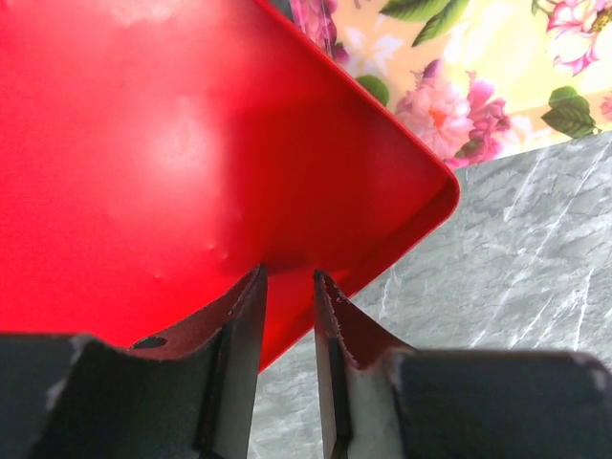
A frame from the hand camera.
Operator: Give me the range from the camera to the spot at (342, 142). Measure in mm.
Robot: Maybe 137 mm.
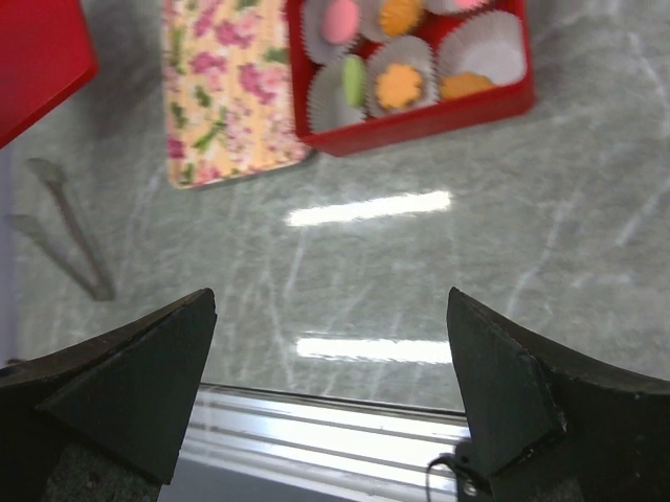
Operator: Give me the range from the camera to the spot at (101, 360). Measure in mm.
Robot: Maybe 83 mm.
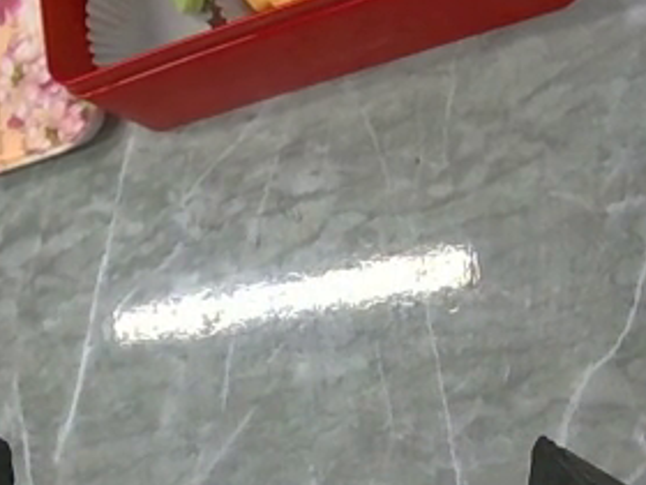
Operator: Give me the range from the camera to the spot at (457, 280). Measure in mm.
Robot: Maybe 348 mm.
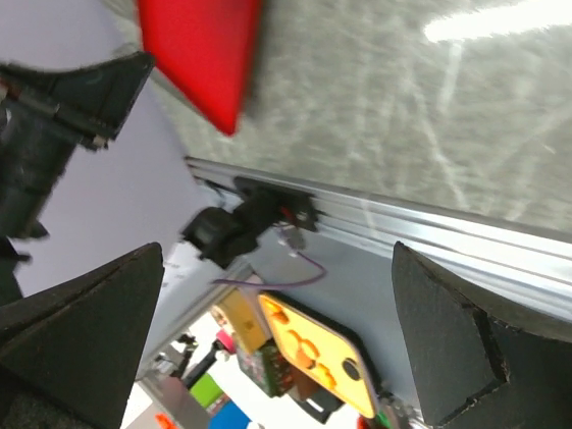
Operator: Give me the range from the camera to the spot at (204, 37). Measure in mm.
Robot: Maybe 491 mm.
